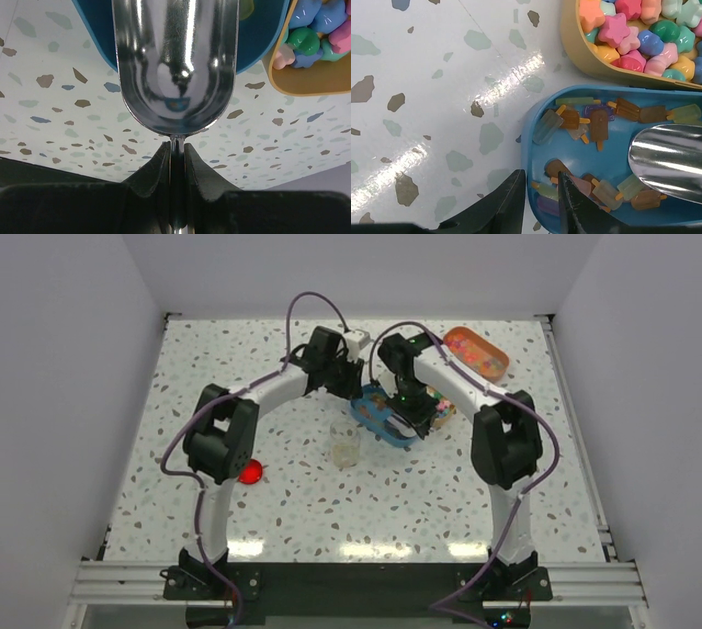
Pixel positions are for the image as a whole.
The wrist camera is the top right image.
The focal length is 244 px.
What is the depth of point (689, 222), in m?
0.19
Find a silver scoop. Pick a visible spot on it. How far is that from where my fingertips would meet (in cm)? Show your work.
Where the fingertips would meet: at (541, 175), depth ≈ 14.8 cm
Silver scoop: at (688, 164), depth ≈ 18.7 cm
Ahead = object depth - fingertip depth = 18.7 - 14.8 = 3.9 cm
Right of the fingertips ≈ 11.2 cm
Down from the fingertips ≈ -0.1 cm
Total distance = sqrt(ahead^2 + right^2 + down^2) = sqrt(3.9^2 + 11.2^2 + (-0.1)^2) = 11.9 cm
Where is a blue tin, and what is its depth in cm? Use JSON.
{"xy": [609, 161], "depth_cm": 20.3}
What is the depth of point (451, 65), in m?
0.17
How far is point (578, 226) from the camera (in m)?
0.07
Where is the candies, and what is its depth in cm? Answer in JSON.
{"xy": [599, 121], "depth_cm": 19.4}
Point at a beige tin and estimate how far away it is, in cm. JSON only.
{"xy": [570, 39], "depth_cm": 16.9}
